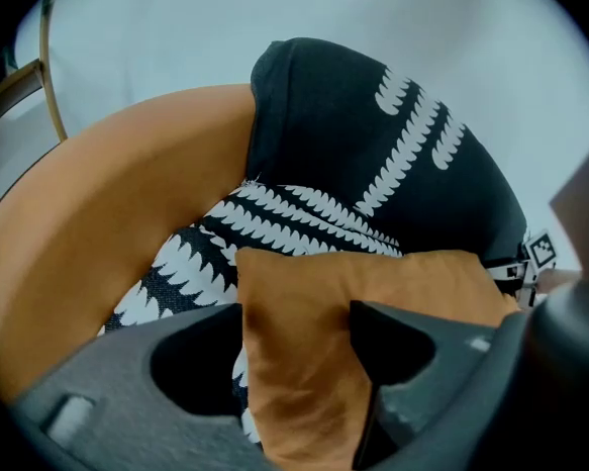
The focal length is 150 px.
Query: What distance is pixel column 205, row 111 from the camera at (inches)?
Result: 5.0 inches.
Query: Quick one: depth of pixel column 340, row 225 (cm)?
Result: It's roughly 29.2 centimetres from the lens.
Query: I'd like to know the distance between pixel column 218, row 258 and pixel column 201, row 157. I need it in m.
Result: approx 0.117 metres
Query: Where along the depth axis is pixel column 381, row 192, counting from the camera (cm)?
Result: Depth: 25.1 centimetres.
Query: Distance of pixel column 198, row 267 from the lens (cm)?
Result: Close to 14.5 centimetres.
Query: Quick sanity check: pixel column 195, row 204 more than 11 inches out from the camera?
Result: no
